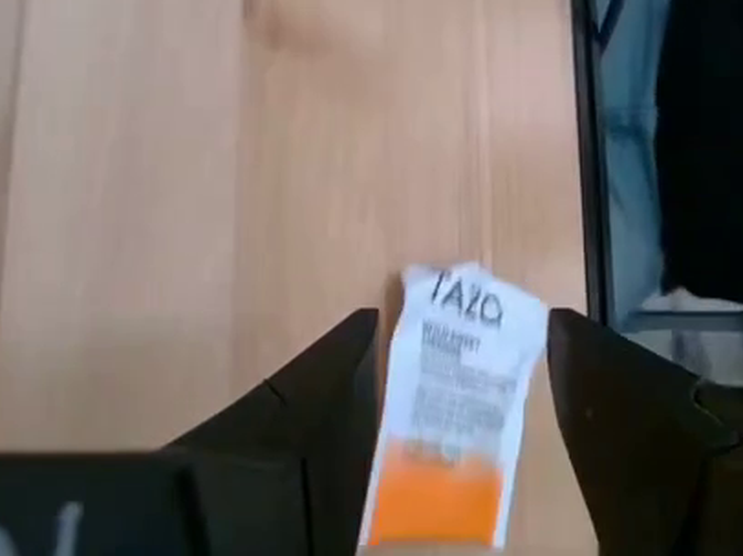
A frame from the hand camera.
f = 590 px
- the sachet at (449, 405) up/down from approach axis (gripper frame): 0.050 m down
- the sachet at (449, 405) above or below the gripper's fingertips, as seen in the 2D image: below
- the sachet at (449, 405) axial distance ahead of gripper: 0.049 m
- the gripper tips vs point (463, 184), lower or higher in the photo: lower
